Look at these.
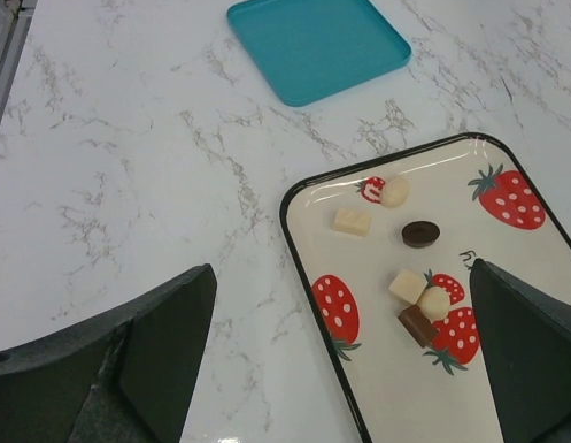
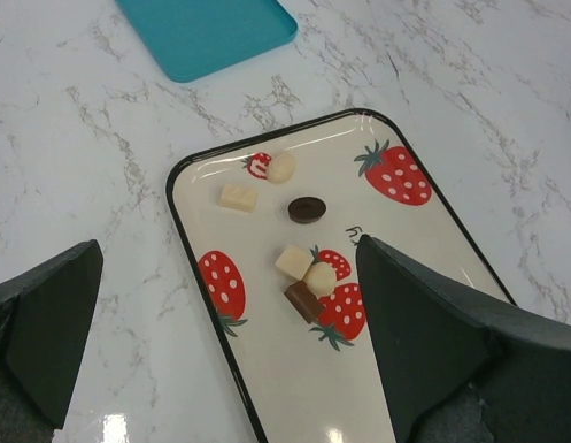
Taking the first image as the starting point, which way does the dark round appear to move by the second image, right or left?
left
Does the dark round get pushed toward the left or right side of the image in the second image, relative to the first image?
left
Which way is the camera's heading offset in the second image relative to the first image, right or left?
right
